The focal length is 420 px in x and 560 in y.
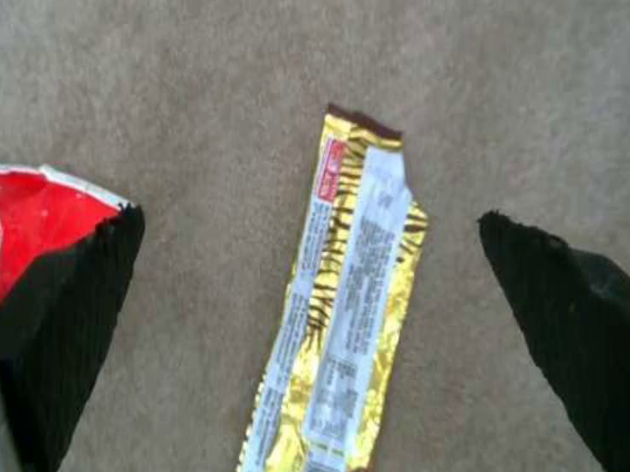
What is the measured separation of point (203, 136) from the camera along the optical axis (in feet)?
0.898

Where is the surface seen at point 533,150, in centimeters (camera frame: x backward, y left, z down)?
(-27.7, -13.9, -4.1)

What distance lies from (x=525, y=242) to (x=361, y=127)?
0.175 m

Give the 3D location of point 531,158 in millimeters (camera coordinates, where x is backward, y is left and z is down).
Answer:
(-277, -138, -37)

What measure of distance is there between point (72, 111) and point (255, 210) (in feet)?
0.458

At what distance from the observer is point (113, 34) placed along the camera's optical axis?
281 mm

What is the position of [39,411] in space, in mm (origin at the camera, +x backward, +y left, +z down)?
(-70, 49, 23)

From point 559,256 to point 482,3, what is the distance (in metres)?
0.232

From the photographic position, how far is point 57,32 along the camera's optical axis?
0.921ft

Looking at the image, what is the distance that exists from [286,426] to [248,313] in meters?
0.056

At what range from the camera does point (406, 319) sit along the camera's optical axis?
10.36 inches

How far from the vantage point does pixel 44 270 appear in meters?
0.084

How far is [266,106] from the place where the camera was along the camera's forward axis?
27.7 centimetres

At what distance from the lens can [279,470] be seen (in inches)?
9.57

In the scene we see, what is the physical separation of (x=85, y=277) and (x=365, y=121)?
214 millimetres

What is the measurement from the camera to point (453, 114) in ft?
0.915

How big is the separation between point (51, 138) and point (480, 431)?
0.311 metres

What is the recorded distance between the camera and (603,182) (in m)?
0.276
